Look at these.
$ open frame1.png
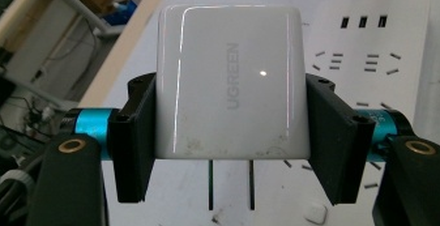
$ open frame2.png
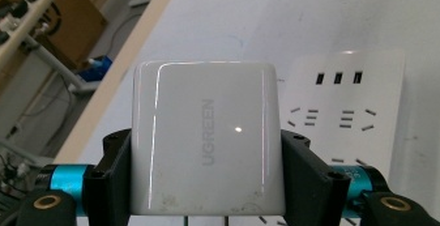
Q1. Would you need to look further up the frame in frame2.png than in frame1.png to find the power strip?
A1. no

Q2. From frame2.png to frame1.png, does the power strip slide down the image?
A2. no

